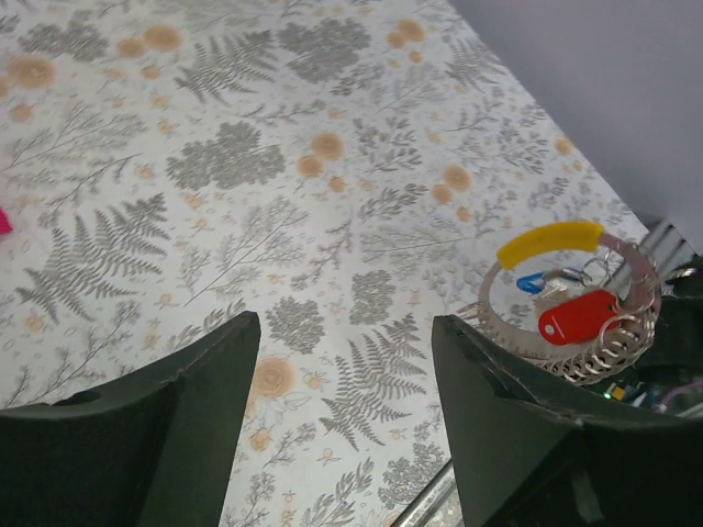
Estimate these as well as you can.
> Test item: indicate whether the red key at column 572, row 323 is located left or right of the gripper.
right
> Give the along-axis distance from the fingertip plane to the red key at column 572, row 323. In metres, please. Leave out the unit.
0.039
